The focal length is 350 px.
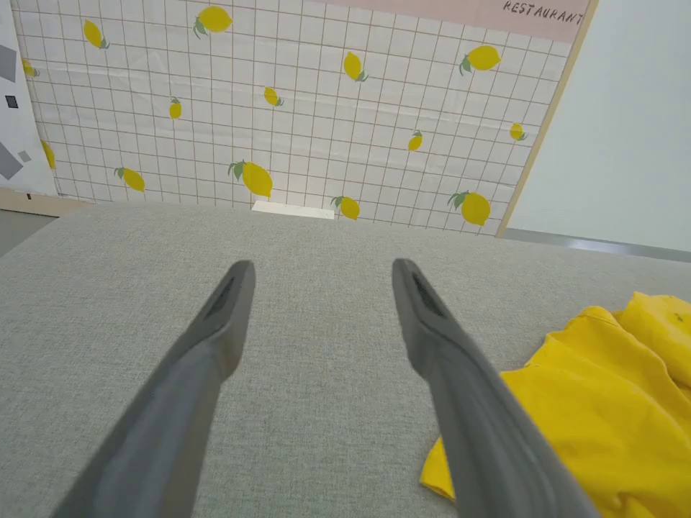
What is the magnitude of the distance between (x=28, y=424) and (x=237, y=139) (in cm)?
78.7

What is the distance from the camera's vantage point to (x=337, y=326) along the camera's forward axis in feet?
0.88

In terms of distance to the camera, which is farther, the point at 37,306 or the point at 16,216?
the point at 16,216

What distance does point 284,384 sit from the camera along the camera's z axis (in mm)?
220

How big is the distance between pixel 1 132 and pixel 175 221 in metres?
0.88

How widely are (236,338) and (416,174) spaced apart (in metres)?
0.89

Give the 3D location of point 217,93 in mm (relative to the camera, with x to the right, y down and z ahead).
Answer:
(-303, -391, 788)

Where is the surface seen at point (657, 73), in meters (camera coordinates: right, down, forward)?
(0.837, -0.499, 0.972)

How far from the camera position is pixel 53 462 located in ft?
0.53

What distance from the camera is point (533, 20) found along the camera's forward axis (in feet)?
2.44

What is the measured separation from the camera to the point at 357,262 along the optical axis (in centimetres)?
34.9

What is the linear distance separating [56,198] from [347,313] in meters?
1.07

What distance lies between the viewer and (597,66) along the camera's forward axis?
0.96m

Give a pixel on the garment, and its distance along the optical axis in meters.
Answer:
[643, 409], 0.206 meters

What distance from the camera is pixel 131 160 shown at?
2.840 ft

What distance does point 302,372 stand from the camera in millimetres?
230

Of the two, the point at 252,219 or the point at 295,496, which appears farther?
the point at 252,219

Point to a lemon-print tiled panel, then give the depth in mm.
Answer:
(282, 108), 814 mm

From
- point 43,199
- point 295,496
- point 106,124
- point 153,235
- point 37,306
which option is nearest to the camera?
point 295,496
